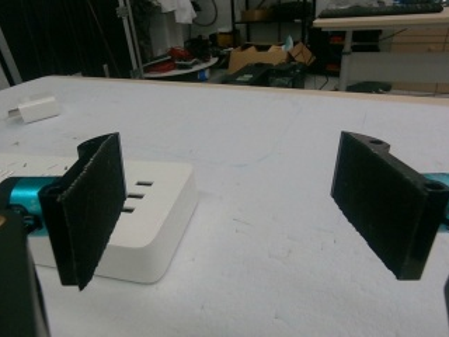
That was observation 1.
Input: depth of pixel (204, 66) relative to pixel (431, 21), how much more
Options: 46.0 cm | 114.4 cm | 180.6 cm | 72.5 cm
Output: 180.6 cm
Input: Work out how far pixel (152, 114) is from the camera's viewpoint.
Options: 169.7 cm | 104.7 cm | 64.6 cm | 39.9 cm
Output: 39.9 cm
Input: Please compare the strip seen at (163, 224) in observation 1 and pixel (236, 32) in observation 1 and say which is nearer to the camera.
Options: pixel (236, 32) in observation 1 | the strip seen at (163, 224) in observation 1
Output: the strip seen at (163, 224) in observation 1
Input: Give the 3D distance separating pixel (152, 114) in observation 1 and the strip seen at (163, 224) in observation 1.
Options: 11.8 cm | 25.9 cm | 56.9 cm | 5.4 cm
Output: 25.9 cm
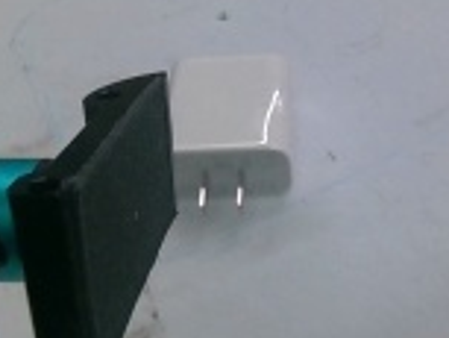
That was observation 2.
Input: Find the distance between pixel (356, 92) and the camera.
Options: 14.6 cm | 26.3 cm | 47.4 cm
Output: 26.3 cm
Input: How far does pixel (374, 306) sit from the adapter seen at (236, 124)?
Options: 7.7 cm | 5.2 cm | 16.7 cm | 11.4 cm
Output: 7.7 cm
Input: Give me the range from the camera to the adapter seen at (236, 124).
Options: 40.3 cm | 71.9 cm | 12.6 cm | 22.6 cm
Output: 22.6 cm
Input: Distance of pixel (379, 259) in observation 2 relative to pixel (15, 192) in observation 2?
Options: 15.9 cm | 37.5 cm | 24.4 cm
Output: 15.9 cm
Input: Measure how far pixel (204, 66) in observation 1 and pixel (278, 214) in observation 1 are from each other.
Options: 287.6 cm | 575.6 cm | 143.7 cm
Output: 287.6 cm
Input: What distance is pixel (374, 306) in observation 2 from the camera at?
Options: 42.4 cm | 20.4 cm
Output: 20.4 cm
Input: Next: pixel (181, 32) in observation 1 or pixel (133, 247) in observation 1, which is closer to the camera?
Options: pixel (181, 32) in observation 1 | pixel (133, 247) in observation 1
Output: pixel (133, 247) in observation 1
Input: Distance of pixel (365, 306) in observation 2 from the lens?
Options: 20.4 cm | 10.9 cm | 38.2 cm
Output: 20.4 cm
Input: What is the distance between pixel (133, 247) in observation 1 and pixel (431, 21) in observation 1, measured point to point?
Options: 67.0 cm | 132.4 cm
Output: 132.4 cm
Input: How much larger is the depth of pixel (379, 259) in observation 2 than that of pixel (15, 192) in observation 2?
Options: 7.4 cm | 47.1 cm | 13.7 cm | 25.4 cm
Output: 13.7 cm
